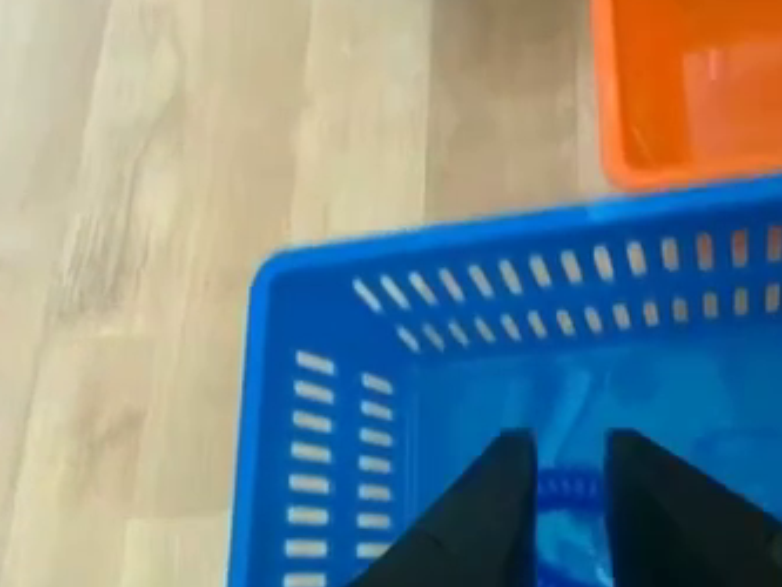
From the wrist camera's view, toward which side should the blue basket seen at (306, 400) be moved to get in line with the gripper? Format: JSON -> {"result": "right"}
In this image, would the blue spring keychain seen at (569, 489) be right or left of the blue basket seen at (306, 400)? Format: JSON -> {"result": "right"}
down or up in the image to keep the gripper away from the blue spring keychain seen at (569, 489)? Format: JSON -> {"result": "up"}
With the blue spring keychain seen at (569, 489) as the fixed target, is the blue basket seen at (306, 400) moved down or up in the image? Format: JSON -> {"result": "down"}
